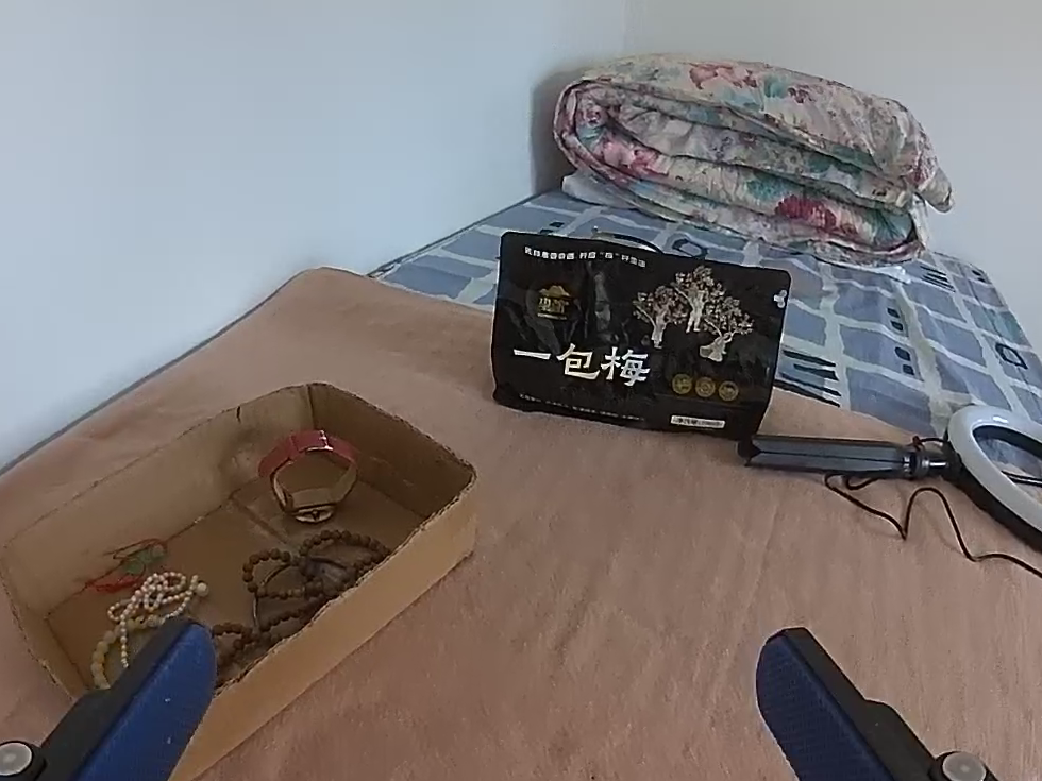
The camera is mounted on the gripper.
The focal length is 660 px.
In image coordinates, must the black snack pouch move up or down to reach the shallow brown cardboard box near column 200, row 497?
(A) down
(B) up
(A)
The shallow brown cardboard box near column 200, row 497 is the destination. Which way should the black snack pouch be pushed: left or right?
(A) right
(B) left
(B)
